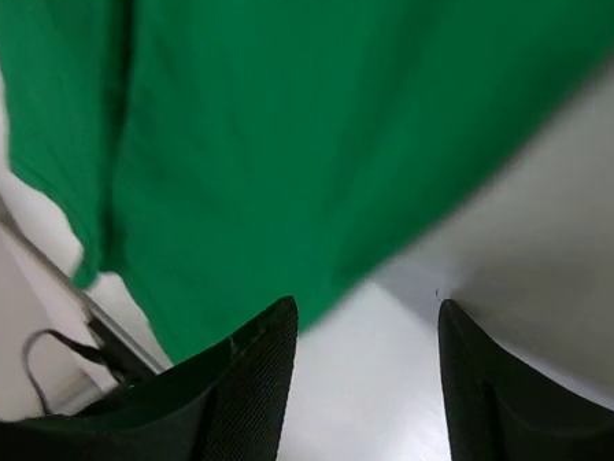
With respect to the fingers, the cloth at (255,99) is located on the left.
From the viewpoint of this photo, the cloth is 15.2 cm away.
